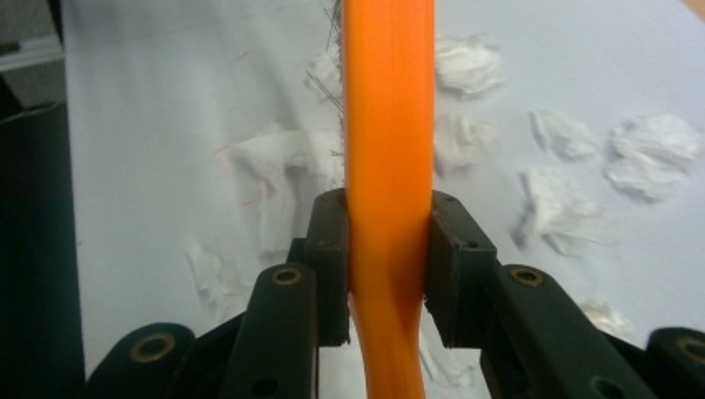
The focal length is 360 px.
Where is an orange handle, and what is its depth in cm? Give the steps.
Pixel: (388, 25)
Opposite edges: (348, 199), (429, 199)
Apparent span = 429 - 348 = 81 px
Actual span ≈ 2.0 cm
Distance = focal length × actual span / apparent span = 360 × 2.0 / 81 = 8.9 cm
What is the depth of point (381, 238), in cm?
9.0
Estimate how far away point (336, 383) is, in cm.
17.3
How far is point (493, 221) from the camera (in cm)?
21.8
